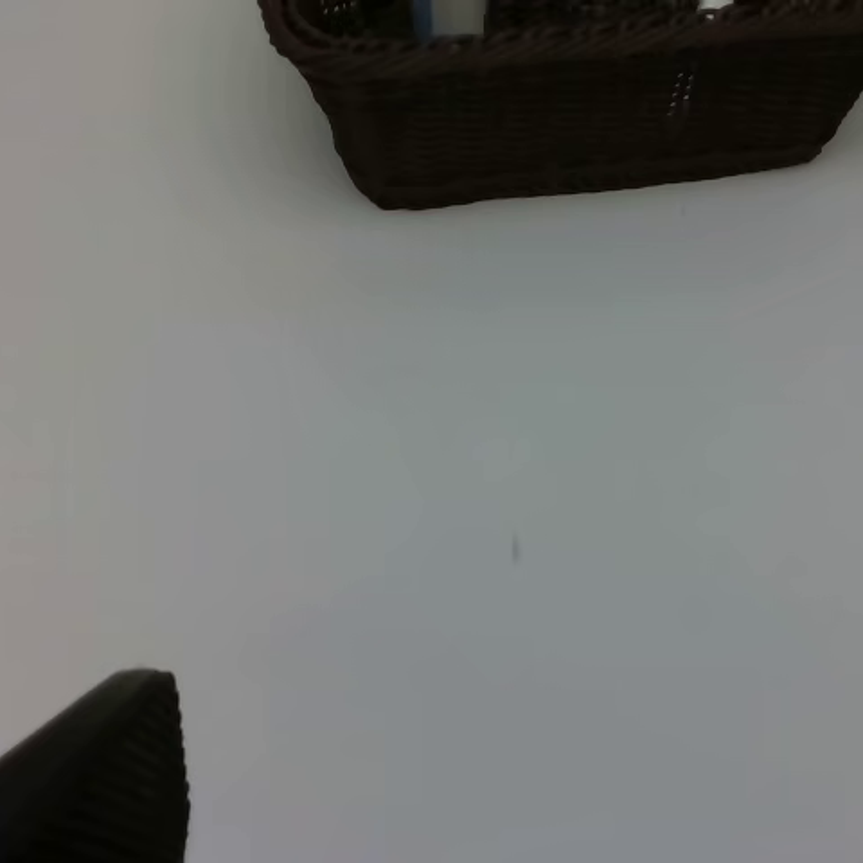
Euclidean distance, fingertips → the dark brown basket at pixel (578, 94)? Report lengths in mm. A rough figure will do.
401 mm
